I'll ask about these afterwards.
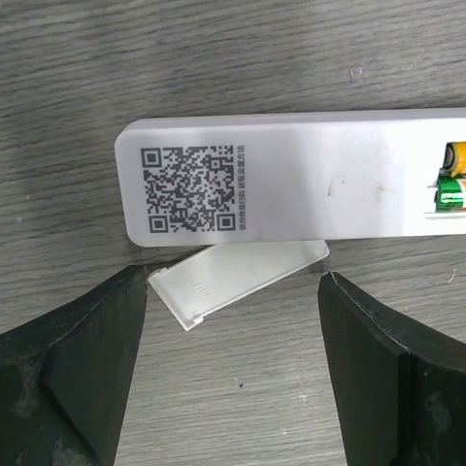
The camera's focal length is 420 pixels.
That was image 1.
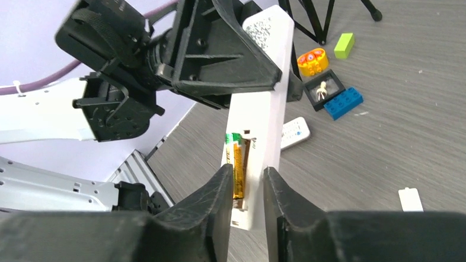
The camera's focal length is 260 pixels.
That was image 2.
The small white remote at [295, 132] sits 0.49 m from the camera.
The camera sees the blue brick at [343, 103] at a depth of 0.47 m.
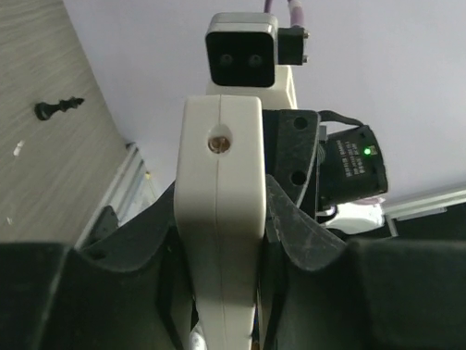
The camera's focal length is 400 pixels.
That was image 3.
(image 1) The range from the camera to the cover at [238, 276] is 0.16 m.
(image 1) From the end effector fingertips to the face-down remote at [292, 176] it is 0.05 m.
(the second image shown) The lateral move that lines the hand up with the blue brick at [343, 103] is 0.17 m right.
